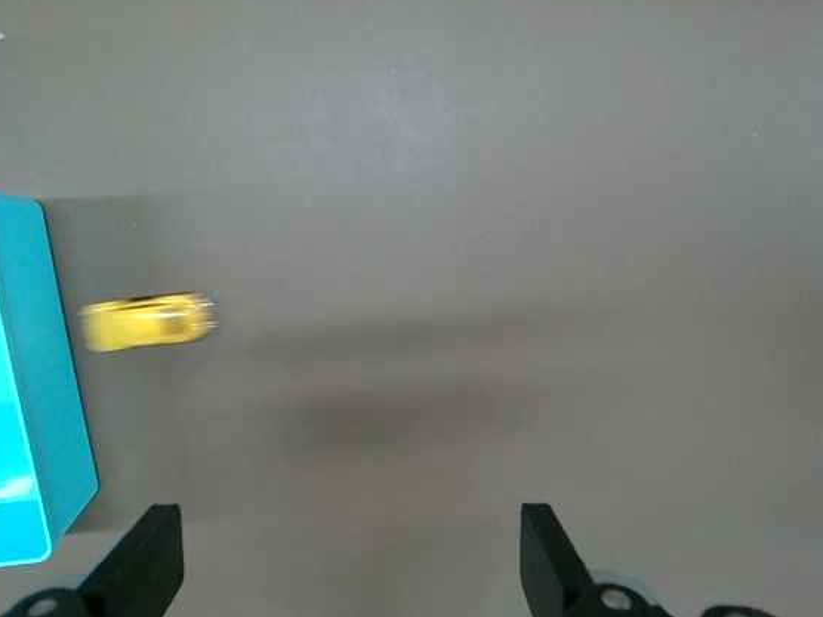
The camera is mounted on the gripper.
| the yellow beetle car left-right offset from the jaws | 0.192 metres left |
| the yellow beetle car forward separation from the fingertips along the gripper's pointing direction | 0.387 metres |
